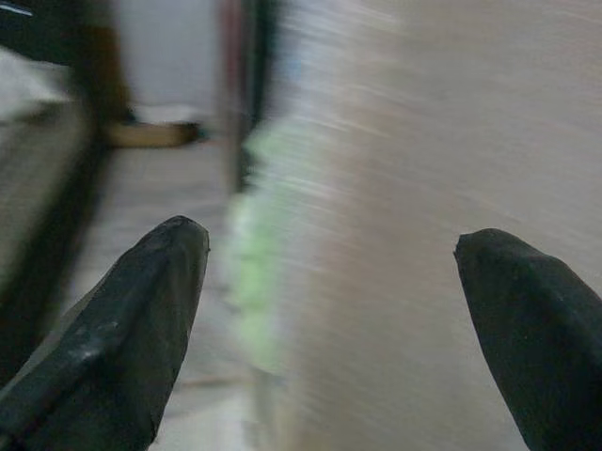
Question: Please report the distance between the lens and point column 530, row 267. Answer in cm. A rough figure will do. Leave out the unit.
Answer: 7

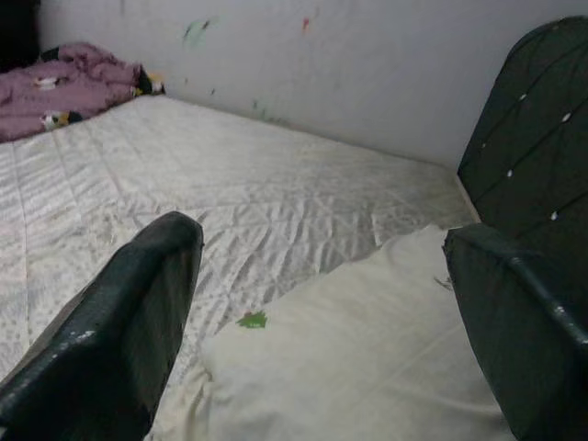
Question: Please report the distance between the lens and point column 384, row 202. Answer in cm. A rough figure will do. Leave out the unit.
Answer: 109

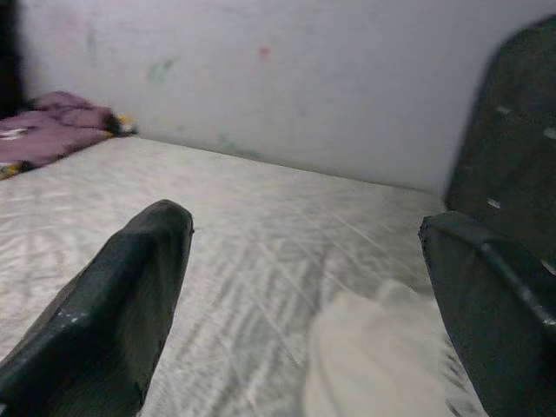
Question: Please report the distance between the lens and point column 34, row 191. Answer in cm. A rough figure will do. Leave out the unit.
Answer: 98

